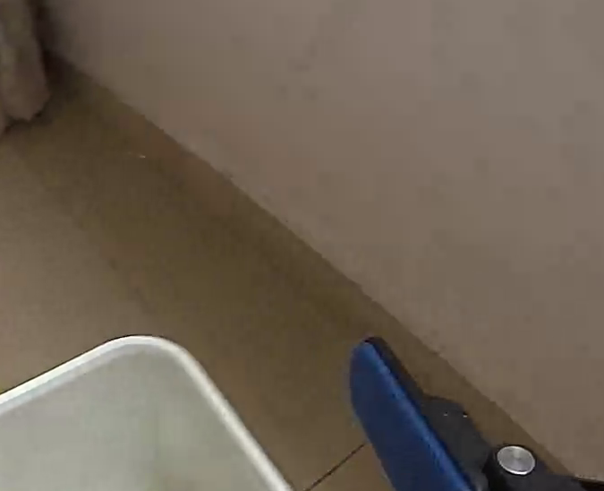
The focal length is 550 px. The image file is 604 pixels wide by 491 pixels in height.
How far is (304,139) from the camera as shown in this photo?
0.553 meters

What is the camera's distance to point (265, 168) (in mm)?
637

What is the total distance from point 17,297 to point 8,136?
1.300 ft

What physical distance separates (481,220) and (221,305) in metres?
0.370

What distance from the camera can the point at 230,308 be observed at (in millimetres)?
684

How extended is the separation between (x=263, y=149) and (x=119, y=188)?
325 millimetres

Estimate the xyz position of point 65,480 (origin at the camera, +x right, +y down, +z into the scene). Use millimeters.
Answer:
(-180, 197, 391)

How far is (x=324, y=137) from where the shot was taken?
1.725 ft

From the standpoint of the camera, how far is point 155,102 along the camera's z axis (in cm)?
76.2

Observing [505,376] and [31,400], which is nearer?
[31,400]

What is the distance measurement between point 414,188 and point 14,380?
0.510m

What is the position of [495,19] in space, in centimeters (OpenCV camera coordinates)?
(13.5, -14.0, 32.7)

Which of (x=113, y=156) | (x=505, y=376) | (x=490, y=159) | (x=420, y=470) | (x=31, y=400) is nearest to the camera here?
(x=420, y=470)

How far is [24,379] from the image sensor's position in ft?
1.971

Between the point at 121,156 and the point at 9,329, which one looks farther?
the point at 121,156

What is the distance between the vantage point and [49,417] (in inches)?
13.14

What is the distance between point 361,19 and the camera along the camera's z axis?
412 millimetres

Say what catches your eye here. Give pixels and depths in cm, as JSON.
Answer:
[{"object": "bin", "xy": [56, 420], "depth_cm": 34.0}]
